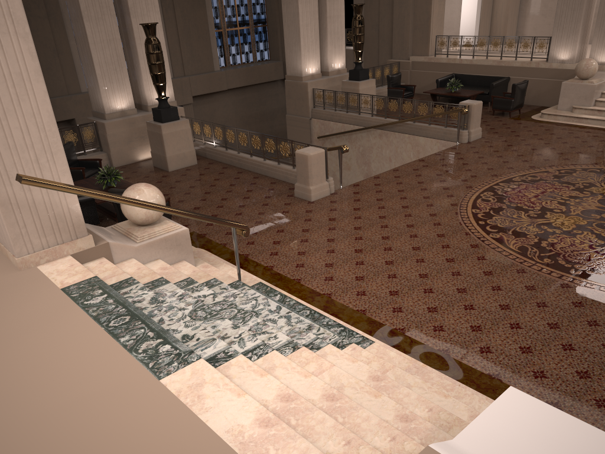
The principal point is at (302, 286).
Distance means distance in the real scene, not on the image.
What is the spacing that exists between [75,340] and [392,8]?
1703cm

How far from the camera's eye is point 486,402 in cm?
421

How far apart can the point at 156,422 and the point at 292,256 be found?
168 inches

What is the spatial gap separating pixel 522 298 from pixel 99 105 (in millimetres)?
9775

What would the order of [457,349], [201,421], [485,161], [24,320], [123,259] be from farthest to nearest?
[485,161] > [123,259] > [457,349] > [24,320] > [201,421]

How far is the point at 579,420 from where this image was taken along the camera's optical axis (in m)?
3.10

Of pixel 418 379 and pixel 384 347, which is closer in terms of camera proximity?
pixel 418 379

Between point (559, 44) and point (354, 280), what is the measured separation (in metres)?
11.4

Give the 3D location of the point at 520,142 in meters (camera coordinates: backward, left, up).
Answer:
(-11.36, -4.76, 3.14)

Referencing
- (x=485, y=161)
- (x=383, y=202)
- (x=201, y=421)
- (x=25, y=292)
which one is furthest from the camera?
(x=485, y=161)

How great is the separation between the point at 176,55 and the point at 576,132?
45.2ft

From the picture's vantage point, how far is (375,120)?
1321 cm

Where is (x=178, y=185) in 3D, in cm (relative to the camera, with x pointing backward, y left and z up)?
(-1016, 242, 198)

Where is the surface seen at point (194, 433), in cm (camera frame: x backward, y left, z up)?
(-298, 62, -84)

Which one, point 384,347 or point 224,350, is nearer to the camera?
point 224,350

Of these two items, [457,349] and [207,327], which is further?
[457,349]

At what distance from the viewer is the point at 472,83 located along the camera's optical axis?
51.2 feet

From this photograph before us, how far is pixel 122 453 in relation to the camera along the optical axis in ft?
9.43

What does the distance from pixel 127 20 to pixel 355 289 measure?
873cm

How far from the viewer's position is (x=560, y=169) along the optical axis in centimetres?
967

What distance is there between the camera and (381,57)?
18.2m

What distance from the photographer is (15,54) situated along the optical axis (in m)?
4.39

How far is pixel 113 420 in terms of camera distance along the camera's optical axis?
311cm
